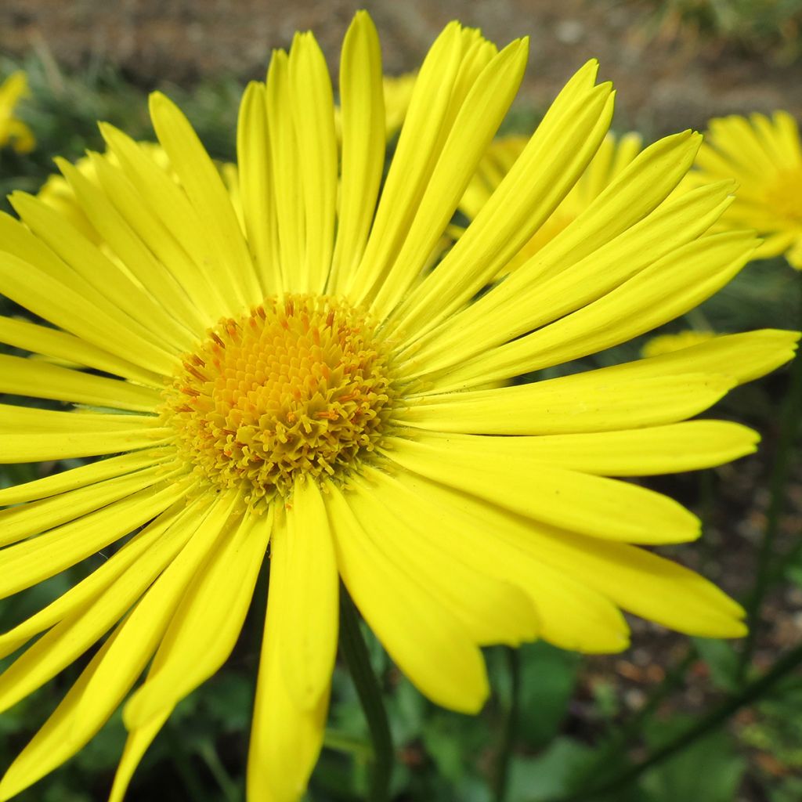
(1) Report the depth value at the long narrow petal at x=623, y=446. Give it in centimeters.
Solution: About 8.2 centimetres from the camera.
(2) What's the depth of the flower disc florets at x=282, y=395 in this frame in centimeters?
Solution: Depth: 9.9 centimetres.
(3) What is the distance between the long narrow petal at x=623, y=446 and the flower disc florets at x=282, y=395, measured point to point in centimeters?
Solution: Close to 2.9 centimetres.
(4) How far does the camera sit from the spot at x=179, y=502 in centimeters?
Solution: Approximately 9.8 centimetres.
(5) What's the z-distance of the spot at x=9, y=251 from the camera in centimeters?
Solution: It's about 9.8 centimetres away.
(6) Quick one: depth of the spot at x=327, y=326 in centimeters?
Solution: It's 10.3 centimetres away.
(7) How much distance separates the camera from the spot at x=450, y=435 in centimeters?
Solution: The depth is 9.6 centimetres.
